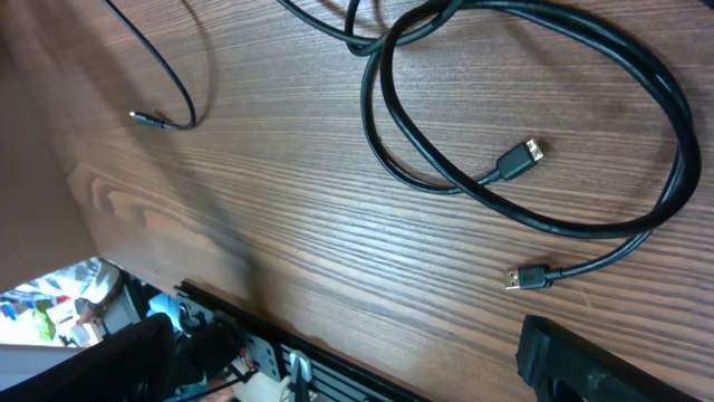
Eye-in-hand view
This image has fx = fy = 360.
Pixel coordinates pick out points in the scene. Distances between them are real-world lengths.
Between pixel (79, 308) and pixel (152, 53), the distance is 138.4 centimeters.
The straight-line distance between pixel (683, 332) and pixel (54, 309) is 227.2 centimeters.
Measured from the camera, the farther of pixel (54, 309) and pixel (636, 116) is pixel (54, 309).
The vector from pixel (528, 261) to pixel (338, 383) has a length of 26.4 centimeters.
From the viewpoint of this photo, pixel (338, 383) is 39.9 centimeters away.
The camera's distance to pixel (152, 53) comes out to 39.2 centimeters.
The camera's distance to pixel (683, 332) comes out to 20.1 centimeters.
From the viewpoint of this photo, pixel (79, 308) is 135.4 centimeters away.
